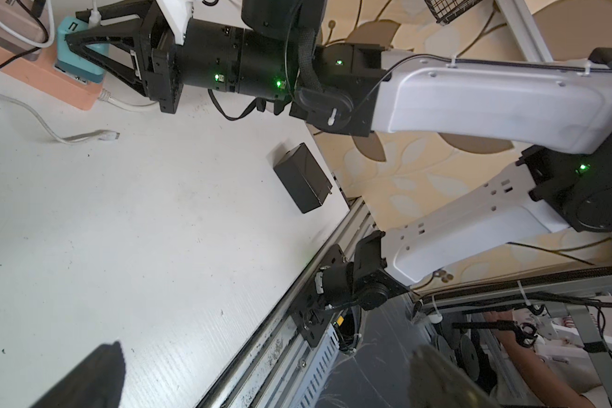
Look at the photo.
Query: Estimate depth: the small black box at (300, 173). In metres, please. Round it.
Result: 0.55 metres
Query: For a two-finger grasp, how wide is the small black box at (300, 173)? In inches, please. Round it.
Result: 3 inches
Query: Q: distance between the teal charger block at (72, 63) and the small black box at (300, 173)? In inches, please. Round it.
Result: 14 inches
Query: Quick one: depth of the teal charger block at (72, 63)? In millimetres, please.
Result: 318 millimetres
